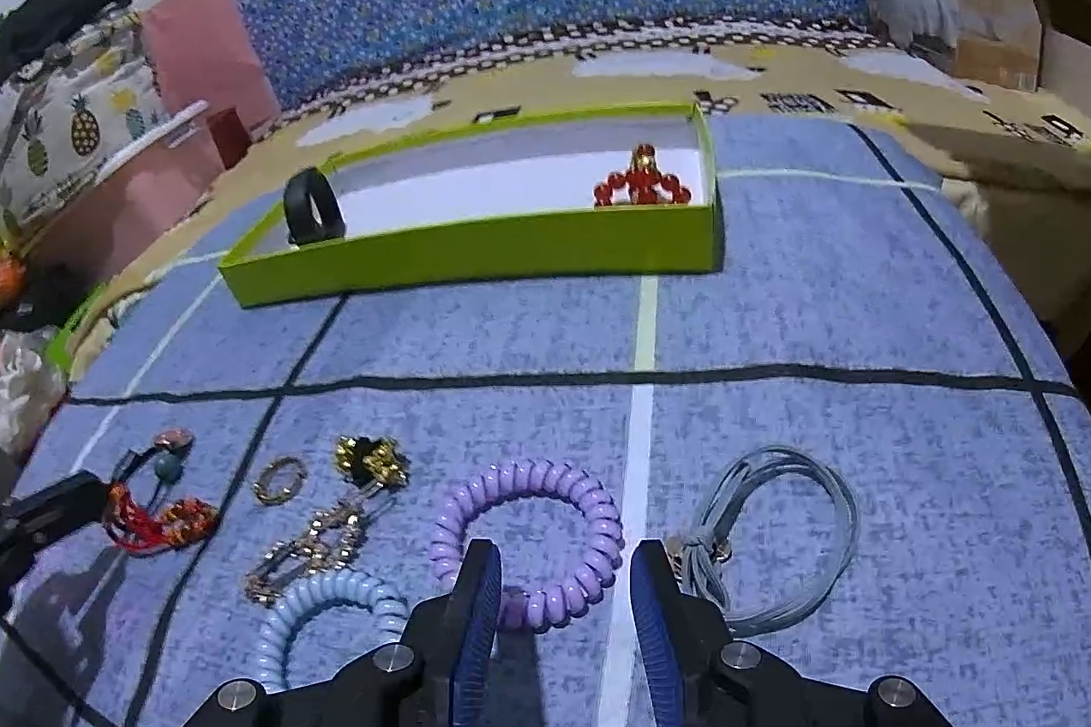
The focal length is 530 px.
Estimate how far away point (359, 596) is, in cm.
13.8
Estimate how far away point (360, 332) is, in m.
0.231
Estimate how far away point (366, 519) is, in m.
0.162
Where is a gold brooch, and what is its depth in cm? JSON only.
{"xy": [372, 459], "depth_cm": 16.6}
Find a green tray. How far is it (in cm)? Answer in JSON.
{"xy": [479, 249], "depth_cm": 22.5}
